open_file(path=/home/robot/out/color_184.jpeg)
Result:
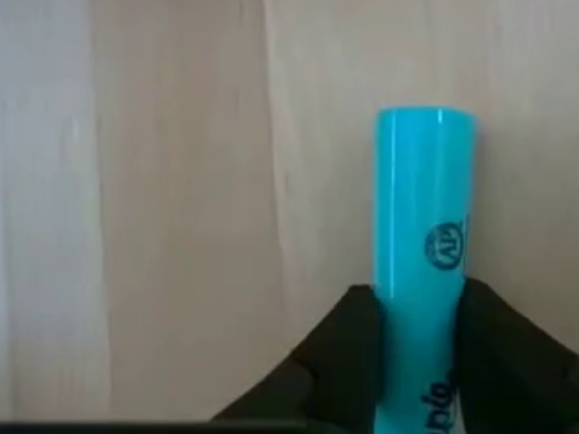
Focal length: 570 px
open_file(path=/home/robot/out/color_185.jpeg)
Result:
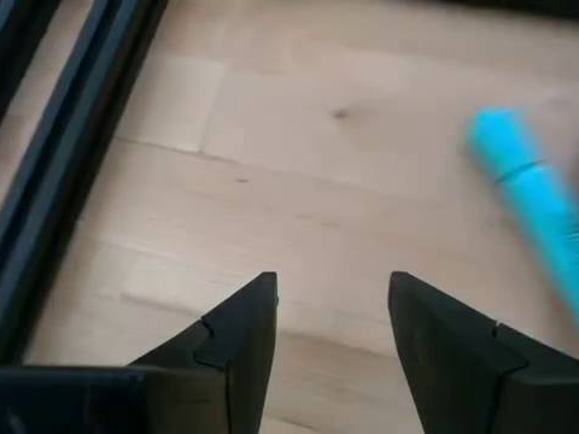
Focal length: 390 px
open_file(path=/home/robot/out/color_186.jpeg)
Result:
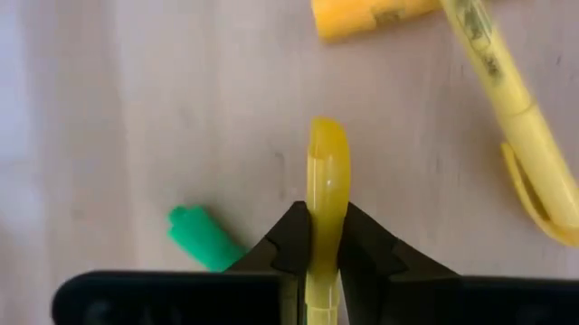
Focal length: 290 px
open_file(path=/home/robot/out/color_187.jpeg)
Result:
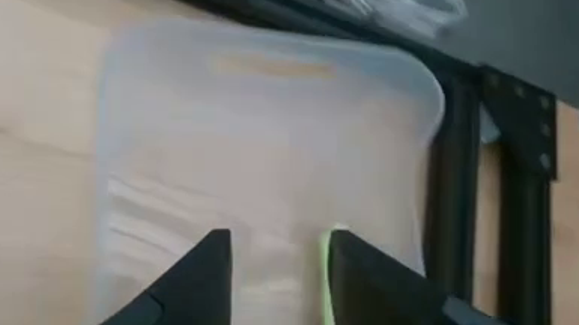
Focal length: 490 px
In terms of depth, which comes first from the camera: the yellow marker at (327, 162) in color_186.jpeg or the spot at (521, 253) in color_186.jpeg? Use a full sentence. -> The nearer to the camera, of the yellow marker at (327, 162) in color_186.jpeg and the spot at (521, 253) in color_186.jpeg, is the yellow marker at (327, 162) in color_186.jpeg.
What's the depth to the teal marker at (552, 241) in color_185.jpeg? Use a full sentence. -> Along the camera's viewing axis, the teal marker at (552, 241) in color_185.jpeg is 14.1cm out.
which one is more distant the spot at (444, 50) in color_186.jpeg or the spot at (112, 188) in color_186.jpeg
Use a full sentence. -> Given the spot at (444, 50) in color_186.jpeg and the spot at (112, 188) in color_186.jpeg, the farther one from the lens is the spot at (112, 188) in color_186.jpeg.
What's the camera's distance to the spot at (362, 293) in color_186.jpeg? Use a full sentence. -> The spot at (362, 293) in color_186.jpeg appears at a camera distance of 7.2cm.
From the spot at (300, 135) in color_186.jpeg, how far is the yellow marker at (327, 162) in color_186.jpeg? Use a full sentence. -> In the real scene, the spot at (300, 135) in color_186.jpeg and the yellow marker at (327, 162) in color_186.jpeg are separated by 3.0cm, point to point.
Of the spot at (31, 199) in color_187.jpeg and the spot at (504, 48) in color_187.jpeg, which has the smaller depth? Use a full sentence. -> Measured from the camera, the closer of the spot at (31, 199) in color_187.jpeg and the spot at (504, 48) in color_187.jpeg is the spot at (31, 199) in color_187.jpeg.
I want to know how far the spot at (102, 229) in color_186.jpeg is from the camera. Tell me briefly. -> The depth of the spot at (102, 229) in color_186.jpeg is 12.9cm.
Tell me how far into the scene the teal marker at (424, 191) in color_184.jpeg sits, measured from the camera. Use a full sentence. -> Measured from the camera, the teal marker at (424, 191) in color_184.jpeg is 9.0cm away.
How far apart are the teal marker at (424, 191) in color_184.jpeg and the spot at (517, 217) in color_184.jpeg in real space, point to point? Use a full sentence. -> The segment joining the teal marker at (424, 191) in color_184.jpeg and the spot at (517, 217) in color_184.jpeg has a length of 2.0cm.
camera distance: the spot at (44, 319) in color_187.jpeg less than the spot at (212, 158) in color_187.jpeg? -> Yes.
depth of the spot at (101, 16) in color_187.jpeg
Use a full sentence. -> Relative to the camera, the spot at (101, 16) in color_187.jpeg sits at a depth of 24.3cm.
